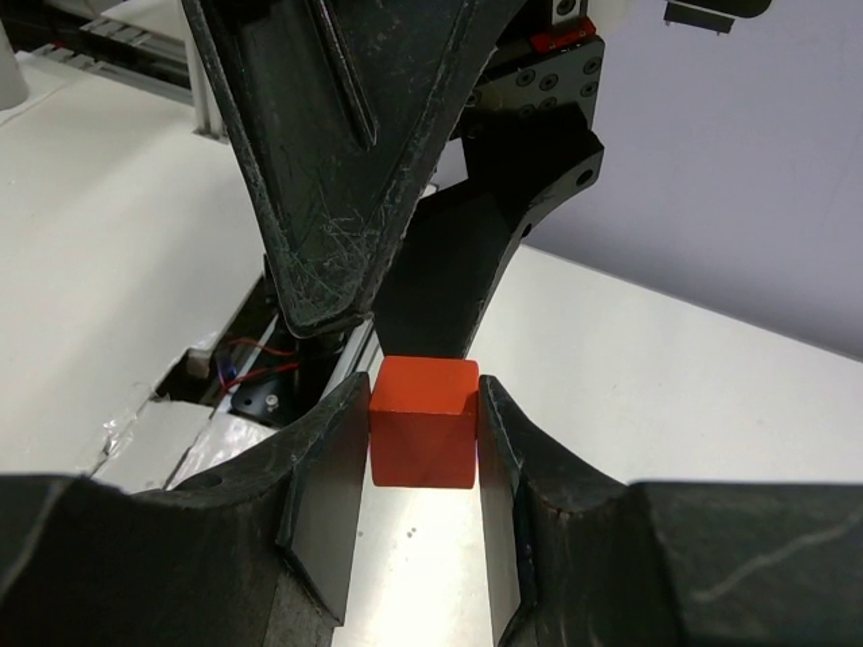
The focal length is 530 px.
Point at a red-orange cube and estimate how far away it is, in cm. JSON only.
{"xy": [425, 432], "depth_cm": 14.4}
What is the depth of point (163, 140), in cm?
66.2
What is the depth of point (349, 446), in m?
0.113
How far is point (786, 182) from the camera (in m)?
0.594
